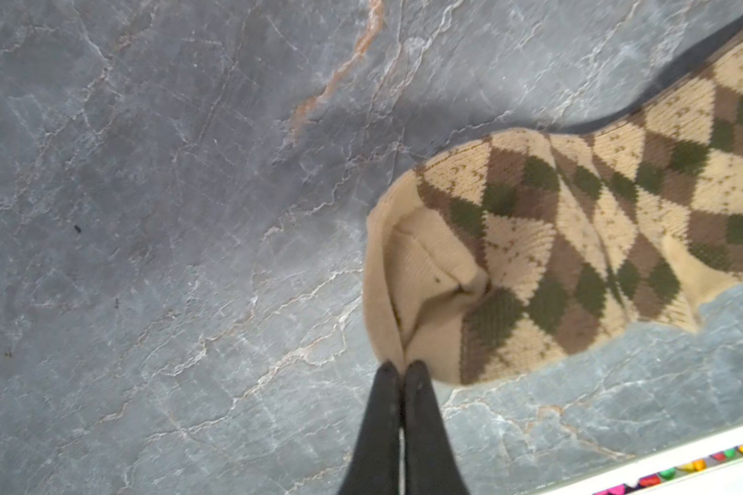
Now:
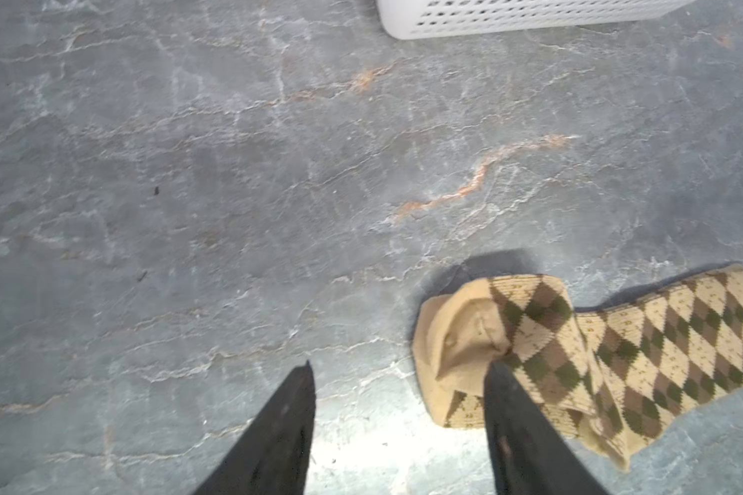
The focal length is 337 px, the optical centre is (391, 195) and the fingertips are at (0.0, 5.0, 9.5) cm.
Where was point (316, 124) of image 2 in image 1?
[155, 71]
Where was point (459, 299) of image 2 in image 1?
[383, 227]
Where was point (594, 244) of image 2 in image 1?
[606, 2]
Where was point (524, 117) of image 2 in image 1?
out of view
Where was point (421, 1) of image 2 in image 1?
out of view
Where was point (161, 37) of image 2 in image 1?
out of view
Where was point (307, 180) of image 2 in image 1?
[183, 144]
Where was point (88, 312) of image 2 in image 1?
[103, 343]
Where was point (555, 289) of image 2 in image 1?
[517, 149]
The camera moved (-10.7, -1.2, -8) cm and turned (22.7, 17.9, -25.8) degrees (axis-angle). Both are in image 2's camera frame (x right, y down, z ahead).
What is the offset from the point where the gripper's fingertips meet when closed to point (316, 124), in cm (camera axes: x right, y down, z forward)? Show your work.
Same point in image 1: (155, 71)
Lens distortion: small
Without the rotation = (155, 71) rotated by (-22.7, -17.9, 25.8) degrees = (74, 67)
Disparity in x = 74 - 316 = -242 px
Pixels from centre = 74 - 391 = -317 px
Depth = (focal length * move right - pixels from centre * move ahead) / disparity = (337 * (-10.7) - (-317) * (-8)) / (-242) = (-3605.9 - 2536) / (-242) = -6141.9 / (-242) = 25.4 cm
Right of the camera ≈ -5.6 cm
Down from the camera ≈ -5.0 cm
Offset = (right, down, depth) - fingertips = (-5.6, -5.0, 25.4) - (0.0, 5.0, 9.5) = (-5.6, -10.0, 15.9) cm
Would closing now pinch that exact spot? no
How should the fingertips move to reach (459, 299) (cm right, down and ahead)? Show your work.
Same point in image 1: (383, 227)
Lens distortion: small
Without the rotation = (383, 227) rotated by (-22.7, -17.9, 25.8) degrees = (217, 343)
Disparity in x = 217 - 459 = -242 px
Pixels from centre = 217 - 391 = -174 px
Depth = (focal length * move right - pixels from centre * move ahead) / disparity = (337 * (-10.7) - (-174) * (-8)) / (-242) = (-3605.9 - 1392) / (-242) = -4997.9 / (-242) = 20.7 cm
Right of the camera ≈ 4.2 cm
Down from the camera ≈ 6.0 cm
Offset = (right, down, depth) - fingertips = (4.2, 6.0, 20.7) - (0.0, 5.0, 9.5) = (4.2, 1.0, 11.2) cm
Would closing now pinch that exact spot? no
